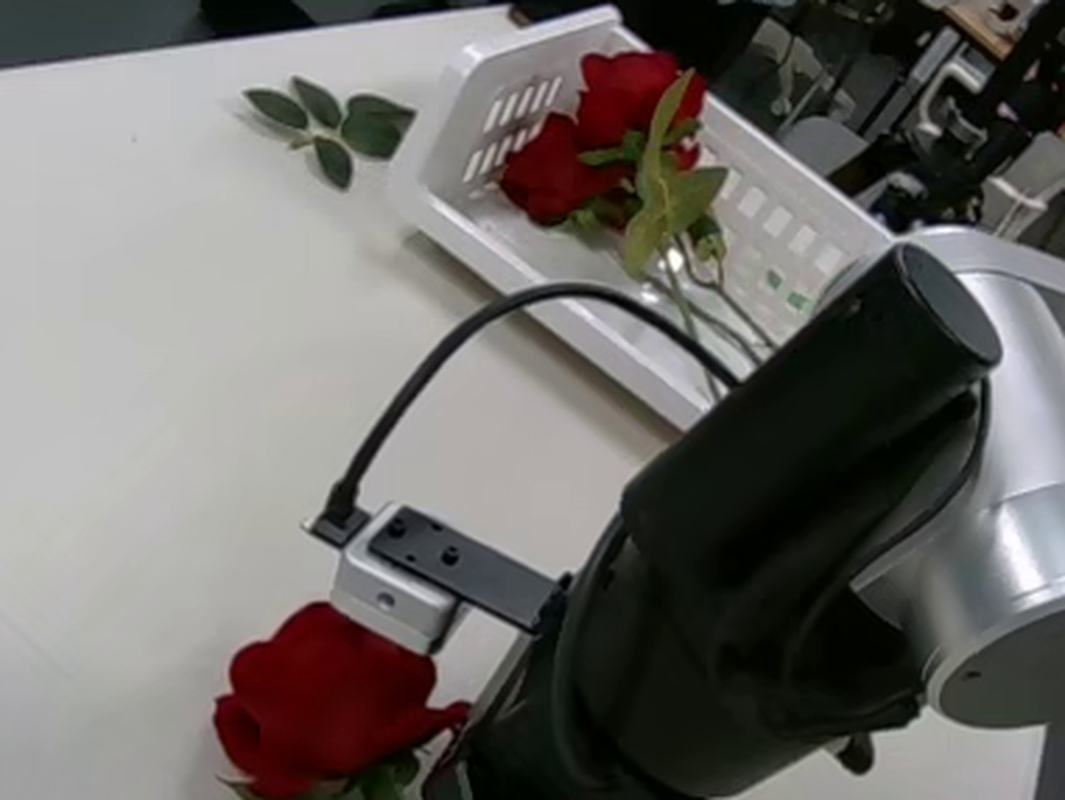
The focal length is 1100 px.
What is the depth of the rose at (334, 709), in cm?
40.6
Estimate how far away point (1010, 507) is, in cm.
24.1
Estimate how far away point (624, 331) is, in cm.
75.1
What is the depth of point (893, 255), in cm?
23.9
